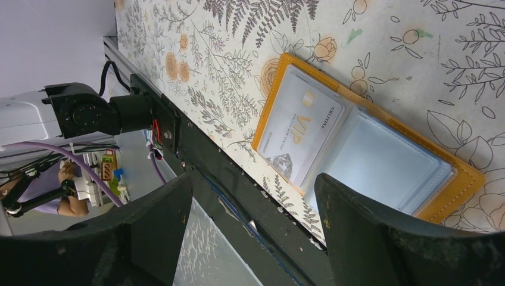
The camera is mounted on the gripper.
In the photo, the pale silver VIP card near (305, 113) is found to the right of the gripper.
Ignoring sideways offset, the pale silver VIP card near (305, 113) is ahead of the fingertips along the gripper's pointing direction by 68 millimeters.
